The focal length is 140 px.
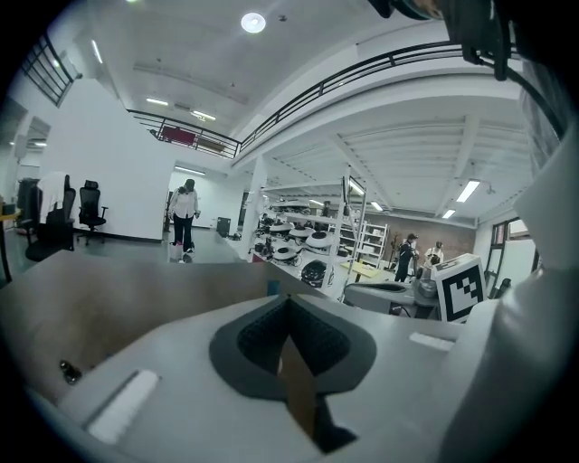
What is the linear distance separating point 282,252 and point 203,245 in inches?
97.72

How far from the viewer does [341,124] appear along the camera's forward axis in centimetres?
139.4

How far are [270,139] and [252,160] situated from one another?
89.4 cm

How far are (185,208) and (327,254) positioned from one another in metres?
2.637

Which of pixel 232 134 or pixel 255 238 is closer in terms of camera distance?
pixel 255 238

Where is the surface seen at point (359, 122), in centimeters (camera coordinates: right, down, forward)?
(85.9, -128.3, 128.2)

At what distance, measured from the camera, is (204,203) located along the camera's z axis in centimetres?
487.3

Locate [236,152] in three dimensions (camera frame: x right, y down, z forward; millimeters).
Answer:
(-1960, -2944, 4648)

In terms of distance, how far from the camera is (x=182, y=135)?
335.7cm

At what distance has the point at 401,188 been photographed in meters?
3.127

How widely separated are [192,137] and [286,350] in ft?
19.025

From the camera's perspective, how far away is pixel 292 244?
5.817 feet

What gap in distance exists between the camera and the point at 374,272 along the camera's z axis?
2.120 m

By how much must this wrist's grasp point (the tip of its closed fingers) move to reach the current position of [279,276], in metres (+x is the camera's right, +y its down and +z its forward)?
(-0.056, 0.199, 0.600)

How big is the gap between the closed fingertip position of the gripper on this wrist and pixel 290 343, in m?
0.295

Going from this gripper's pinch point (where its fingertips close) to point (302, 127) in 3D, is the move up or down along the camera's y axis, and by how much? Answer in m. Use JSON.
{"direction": "up", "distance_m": 1.583}

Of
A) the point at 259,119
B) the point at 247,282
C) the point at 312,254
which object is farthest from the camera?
the point at 259,119

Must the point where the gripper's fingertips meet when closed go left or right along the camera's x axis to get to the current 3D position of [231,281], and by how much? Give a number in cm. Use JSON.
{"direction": "left", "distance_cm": 24.9}

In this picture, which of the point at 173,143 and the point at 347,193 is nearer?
the point at 347,193

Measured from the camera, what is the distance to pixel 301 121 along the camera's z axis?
178.3 centimetres

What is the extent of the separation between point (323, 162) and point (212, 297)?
11.243 ft

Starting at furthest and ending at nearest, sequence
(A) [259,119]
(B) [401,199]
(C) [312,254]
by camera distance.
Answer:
(A) [259,119] → (B) [401,199] → (C) [312,254]

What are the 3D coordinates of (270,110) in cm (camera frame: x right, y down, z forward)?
(-63.6, -445.7, 416.6)

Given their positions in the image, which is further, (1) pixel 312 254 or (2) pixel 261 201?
(2) pixel 261 201

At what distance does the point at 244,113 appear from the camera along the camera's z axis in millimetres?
5005

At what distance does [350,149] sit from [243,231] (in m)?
2.711

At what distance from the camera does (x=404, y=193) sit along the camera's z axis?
3.373 m
